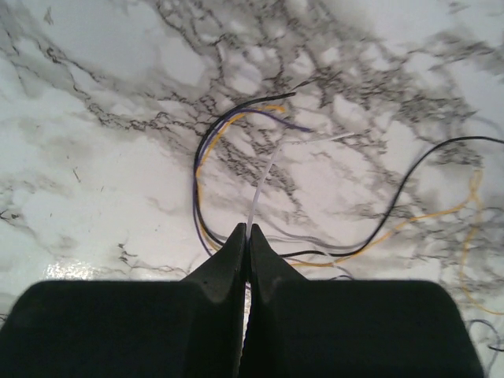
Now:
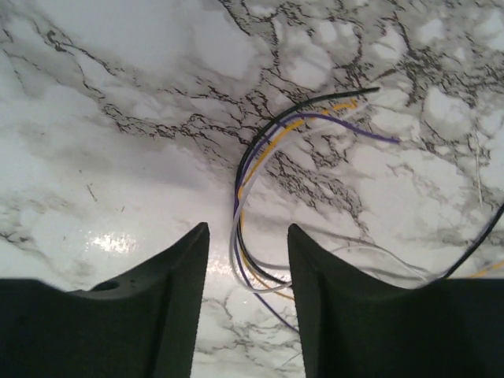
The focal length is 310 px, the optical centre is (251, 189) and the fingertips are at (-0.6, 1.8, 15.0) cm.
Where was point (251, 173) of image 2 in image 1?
[204, 159]
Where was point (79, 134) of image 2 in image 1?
[68, 126]
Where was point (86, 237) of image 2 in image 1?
[70, 213]
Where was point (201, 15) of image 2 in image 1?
[164, 40]
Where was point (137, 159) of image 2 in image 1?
[115, 147]
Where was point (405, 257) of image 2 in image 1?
[333, 228]
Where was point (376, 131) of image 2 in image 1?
[299, 126]
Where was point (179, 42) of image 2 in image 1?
[149, 58]
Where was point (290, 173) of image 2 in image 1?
[236, 159]
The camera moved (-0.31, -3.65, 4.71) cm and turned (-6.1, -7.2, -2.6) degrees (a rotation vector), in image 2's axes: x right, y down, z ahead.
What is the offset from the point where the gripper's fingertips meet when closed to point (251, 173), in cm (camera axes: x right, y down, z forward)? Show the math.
In image 1: (204, 159)
Lens distortion: small
With the camera's turn undone = (204, 159) rotated by (6.1, 7.2, 2.6) degrees = (245, 124)
Shift in y = 124 - 173 = -49 px
Pixels from centre = 124 - 189 = -65 px
Depth = (focal length × move down - pixels from centre × move ahead) / shift = (310 × (-3.65) - (-65) × 4.71) / (-49) = (-1131.5 - (-306.15)) / (-49) = -825.35 / (-49) = 16.8 cm
Right of the camera = (x - centre x) × depth / focal length = (251 - 251) × 16.8 / 310 = 0.0 cm
Down from the camera = (y - centre y) × depth / focal length = (173 - 189) × 16.8 / 310 = -0.9 cm
From the fingertips = (right, down, depth) - fingertips = (0.0, -0.9, 16.8) - (-0.6, 1.8, 15.0) = (0.6, -2.7, 1.8) cm
Would the fingertips close on that exact spot? no
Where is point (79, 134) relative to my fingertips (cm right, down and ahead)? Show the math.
In image 1: (68, 126)
Lens distortion: small
With the camera's turn undone = (68, 126) rotated by (6.1, 7.2, 2.6) degrees = (117, 89)
Shift in y = 89 - 134 = -45 px
Pixels from centre = 89 - 189 = -100 px
Depth = (focal length × move down - pixels from centre × move ahead) / shift = (310 × (-3.65) - (-100) × 4.71) / (-45) = (-1131.5 - (-471)) / (-45) = -660.5 / (-45) = 14.7 cm
Right of the camera = (x - centre x) × depth / focal length = (79 - 251) × 14.7 / 310 = -8.2 cm
Down from the camera = (y - centre y) × depth / focal length = (134 - 189) × 14.7 / 310 = -2.6 cm
From the fingertips = (right, down, depth) - fingertips = (-8.2, -2.6, 14.7) - (-0.6, 1.8, 15.0) = (-7.6, -4.4, -0.3) cm
Would the fingertips close on that exact spot? no
